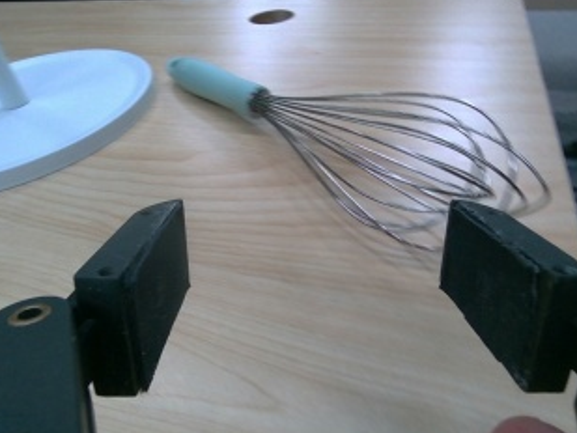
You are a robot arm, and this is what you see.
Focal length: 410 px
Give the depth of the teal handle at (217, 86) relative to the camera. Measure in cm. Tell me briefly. The distance between the lens and the teal handle at (217, 86) is 27.5 centimeters.
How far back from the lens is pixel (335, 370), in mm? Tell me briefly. From the lens, pixel (335, 370) is about 138 millimeters away.
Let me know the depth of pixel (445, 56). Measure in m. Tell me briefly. In this image, the depth of pixel (445, 56) is roughly 0.317 meters.
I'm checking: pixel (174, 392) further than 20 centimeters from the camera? no
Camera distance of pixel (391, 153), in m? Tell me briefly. Pixel (391, 153) appears at a camera distance of 0.228 meters.
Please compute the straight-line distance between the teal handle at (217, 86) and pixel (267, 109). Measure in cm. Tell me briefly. The segment joining the teal handle at (217, 86) and pixel (267, 109) has a length of 4.2 centimeters.
